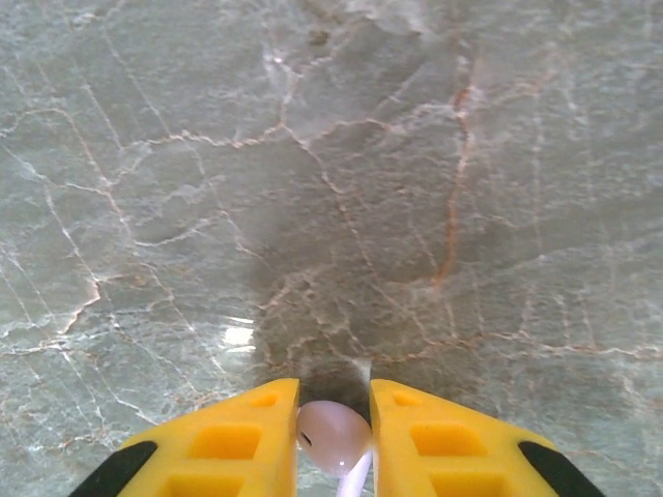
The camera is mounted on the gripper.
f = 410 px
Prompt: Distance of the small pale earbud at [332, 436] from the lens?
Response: 3.5 inches

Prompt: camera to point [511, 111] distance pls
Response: 2.8 inches

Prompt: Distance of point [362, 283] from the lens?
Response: 3.3 inches

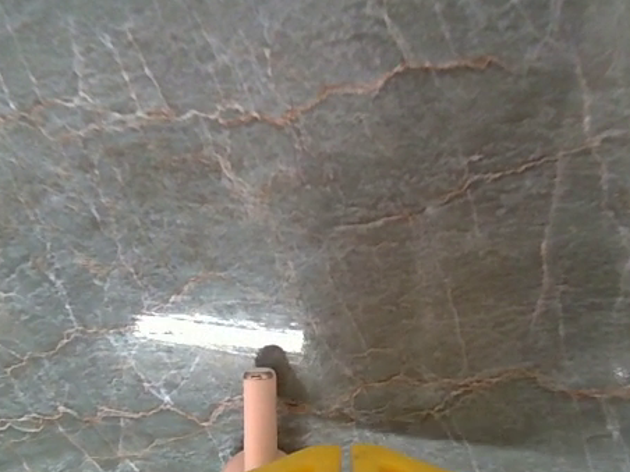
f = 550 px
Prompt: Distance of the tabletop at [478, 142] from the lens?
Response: 3.1 inches

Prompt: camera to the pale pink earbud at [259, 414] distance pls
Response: 3.8 inches

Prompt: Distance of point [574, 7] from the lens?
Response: 2.7 inches

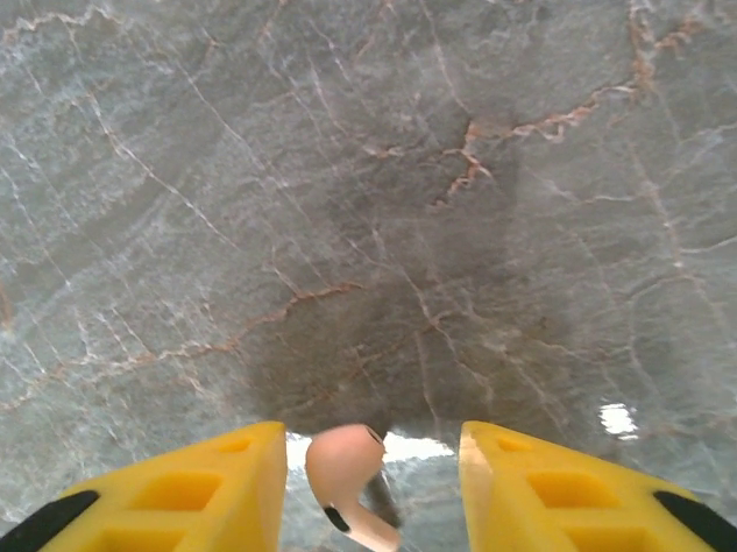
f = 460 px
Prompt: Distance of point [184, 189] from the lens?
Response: 3.6 inches

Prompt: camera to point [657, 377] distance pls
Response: 3.4 inches

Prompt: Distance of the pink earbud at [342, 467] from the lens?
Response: 3.6 inches

